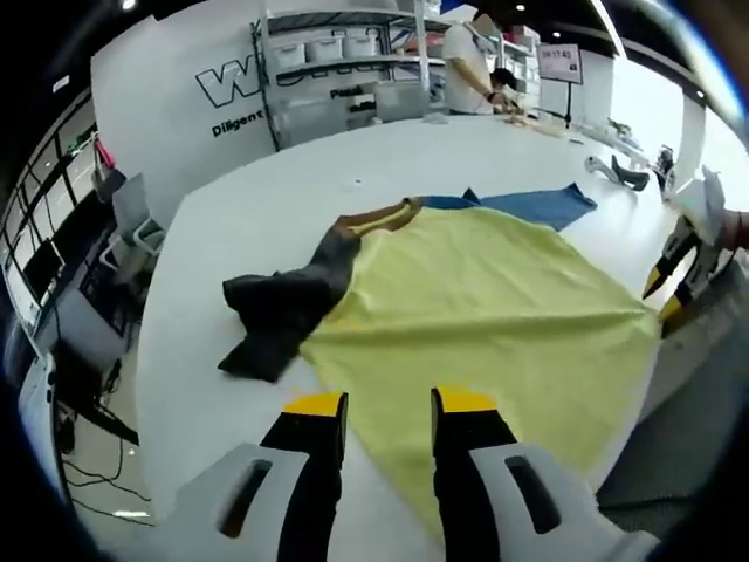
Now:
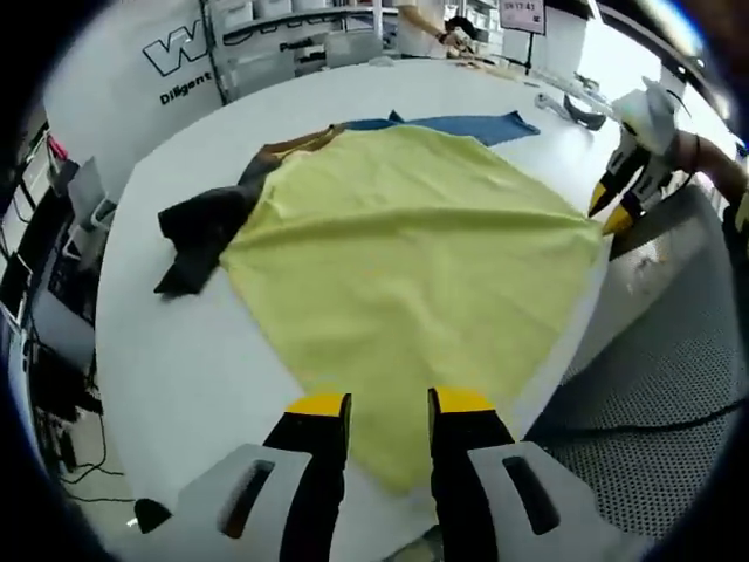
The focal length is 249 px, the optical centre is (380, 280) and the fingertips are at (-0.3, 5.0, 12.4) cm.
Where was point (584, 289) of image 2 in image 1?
[638, 383]
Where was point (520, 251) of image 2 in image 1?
[590, 352]
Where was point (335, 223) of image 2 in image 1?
[430, 328]
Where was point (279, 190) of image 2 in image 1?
[364, 277]
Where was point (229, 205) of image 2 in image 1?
[313, 293]
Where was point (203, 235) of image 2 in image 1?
[279, 320]
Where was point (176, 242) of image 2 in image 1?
[244, 318]
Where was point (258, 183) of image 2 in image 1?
[345, 272]
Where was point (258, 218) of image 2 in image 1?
[343, 308]
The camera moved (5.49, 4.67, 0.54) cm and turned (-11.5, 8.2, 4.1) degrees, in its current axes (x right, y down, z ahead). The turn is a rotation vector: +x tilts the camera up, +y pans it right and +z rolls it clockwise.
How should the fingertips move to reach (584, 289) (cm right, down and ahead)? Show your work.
In image 1: (638, 383)
Lens distortion: too large to triangulate
Depth ≈ 17.8 cm
Right of the camera ≈ 19.4 cm
Down from the camera ≈ 0.9 cm
Offset = (right, down, depth) − fingertips = (19.4, 0.9, 17.8) − (-0.3, 5.0, 12.4) = (19.7, -4.1, 5.4) cm
Between the fingers? no
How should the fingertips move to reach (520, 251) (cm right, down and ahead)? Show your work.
In image 1: (590, 352)
Lens distortion: too large to triangulate
Depth ≈ 20.1 cm
Right of the camera ≈ 12.7 cm
Down from the camera ≈ -2.7 cm
Offset = (right, down, depth) − fingertips = (12.7, -2.7, 20.1) − (-0.3, 5.0, 12.4) = (13.0, -7.7, 7.7) cm
Between the fingers? no
